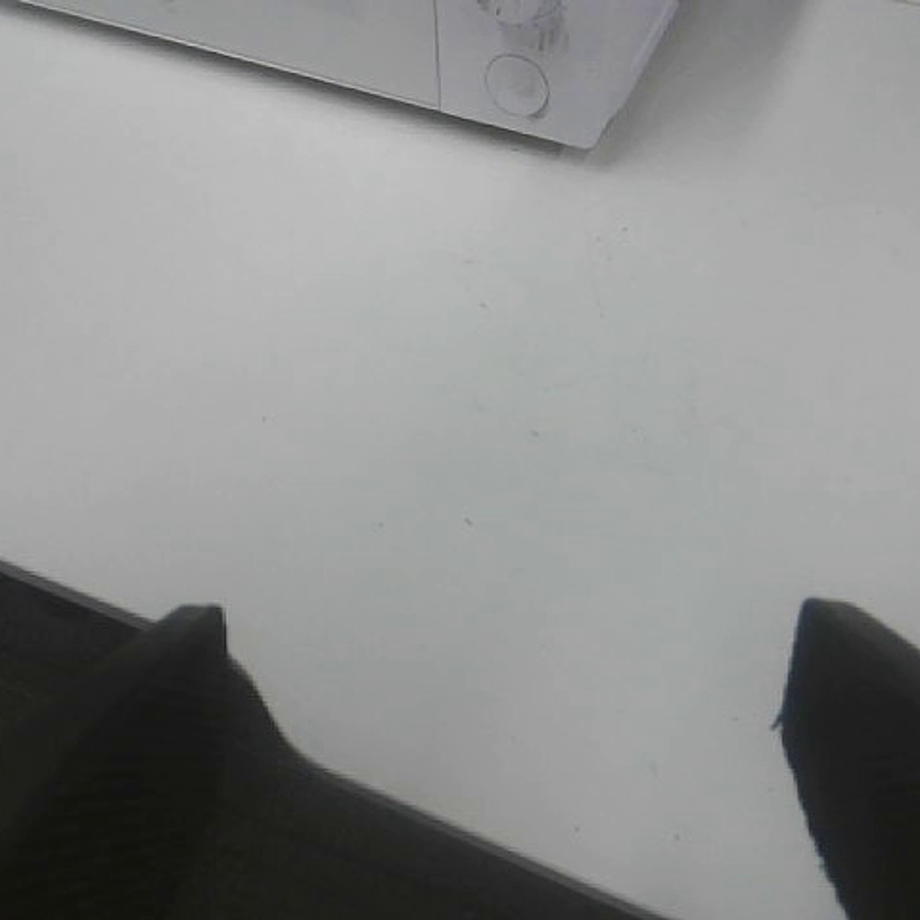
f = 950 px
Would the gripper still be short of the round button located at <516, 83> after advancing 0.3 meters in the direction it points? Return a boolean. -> True
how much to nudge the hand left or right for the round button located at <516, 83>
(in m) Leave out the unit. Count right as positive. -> 0.014
